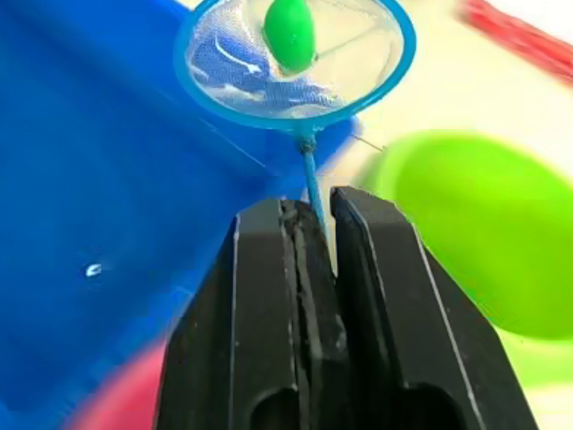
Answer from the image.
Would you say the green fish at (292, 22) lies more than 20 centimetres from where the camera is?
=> No.
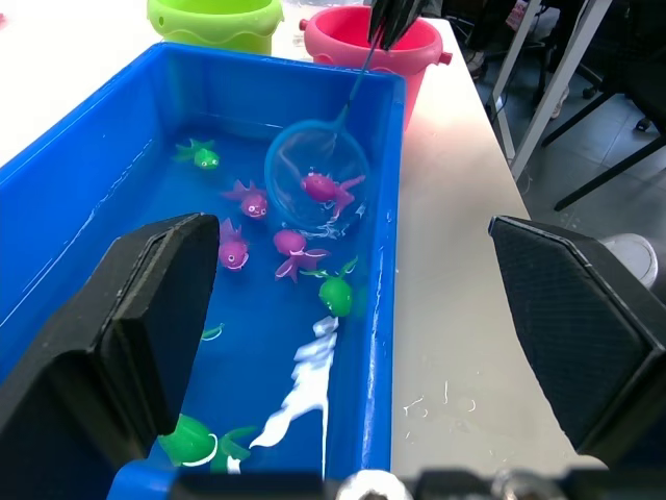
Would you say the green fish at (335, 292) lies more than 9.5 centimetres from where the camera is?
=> Yes.
